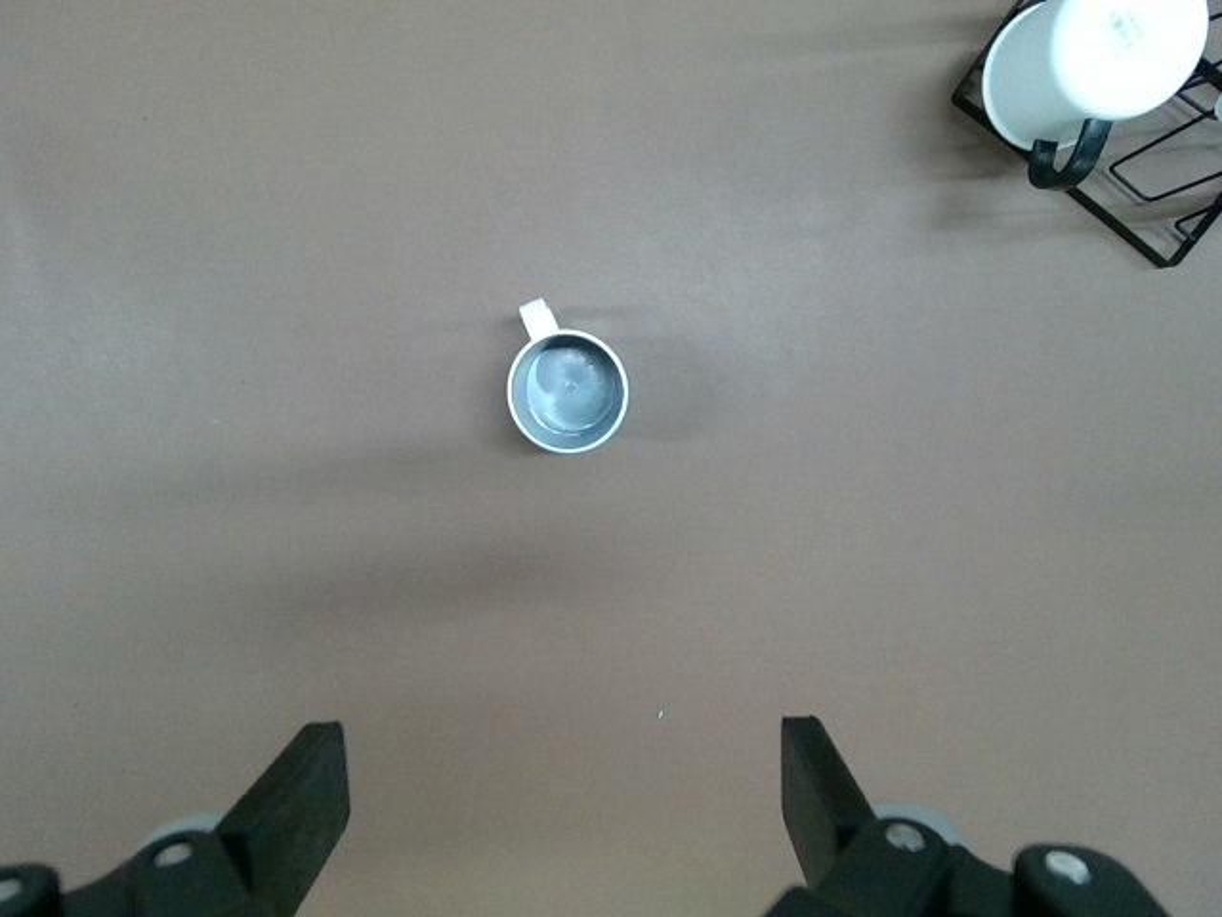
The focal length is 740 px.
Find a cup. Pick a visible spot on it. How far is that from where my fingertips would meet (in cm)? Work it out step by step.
Where the fingertips would meet: at (567, 730), depth ≈ 16.4 cm
Cup: at (566, 377), depth ≈ 57.7 cm
Ahead = object depth - fingertip depth = 57.7 - 16.4 = 41.3 cm
Right of the fingertips ≈ -2.8 cm
Down from the fingertips ≈ -12.5 cm
Distance = √(ahead² + right² + down²) = √(41.3² + (-2.8)² + (-12.5)²) = 43.2 cm
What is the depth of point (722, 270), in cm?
57.8
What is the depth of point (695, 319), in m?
0.58
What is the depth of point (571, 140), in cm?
56.0
